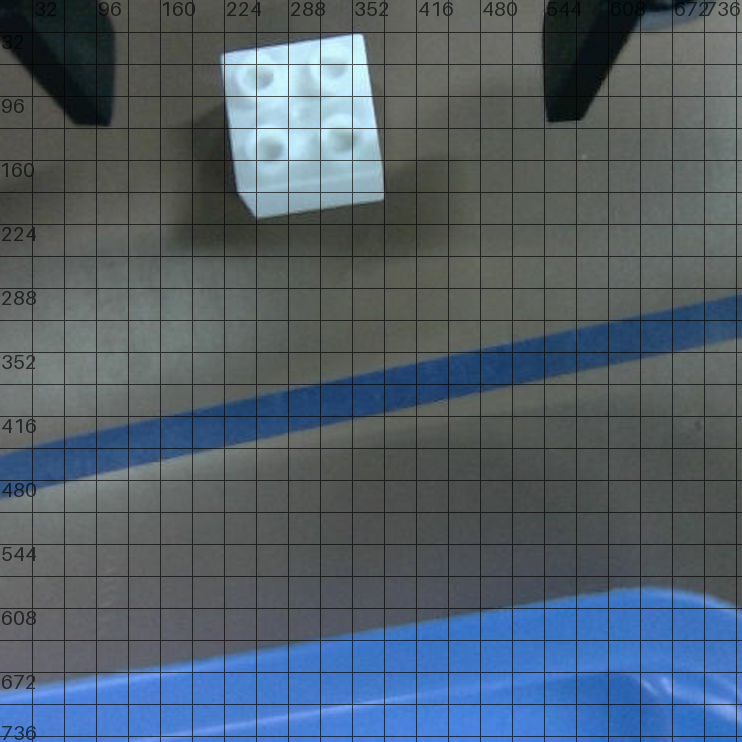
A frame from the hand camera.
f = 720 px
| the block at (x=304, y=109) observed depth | 16 centimeters. |
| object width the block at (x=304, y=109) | 3 centimeters. |
